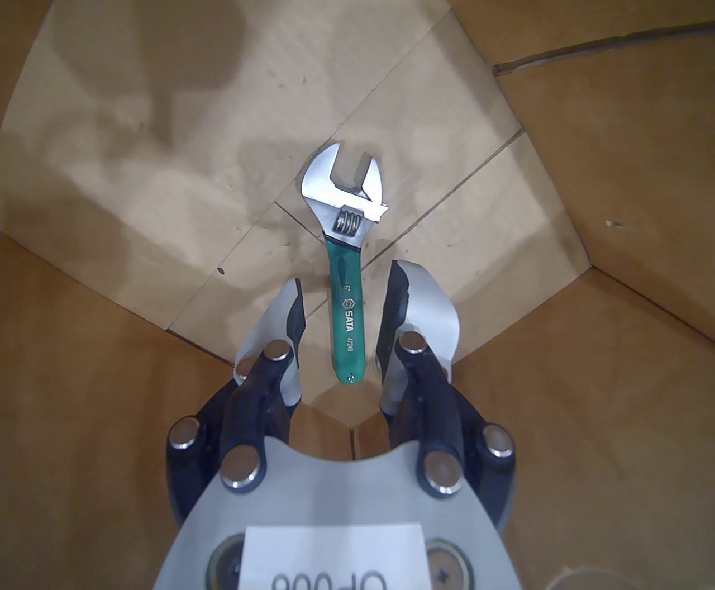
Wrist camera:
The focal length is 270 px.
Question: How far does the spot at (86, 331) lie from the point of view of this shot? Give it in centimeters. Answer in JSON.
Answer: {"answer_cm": 12.7}

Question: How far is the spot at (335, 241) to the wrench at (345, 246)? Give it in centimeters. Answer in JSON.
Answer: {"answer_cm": 0.6}

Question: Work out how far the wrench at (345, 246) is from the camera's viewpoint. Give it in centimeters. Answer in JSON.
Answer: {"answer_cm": 14.0}

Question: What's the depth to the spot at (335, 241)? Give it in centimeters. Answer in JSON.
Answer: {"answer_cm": 13.9}

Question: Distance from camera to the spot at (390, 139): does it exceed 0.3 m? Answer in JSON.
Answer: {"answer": false}

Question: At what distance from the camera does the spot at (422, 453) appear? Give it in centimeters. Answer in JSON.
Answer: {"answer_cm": 5.8}

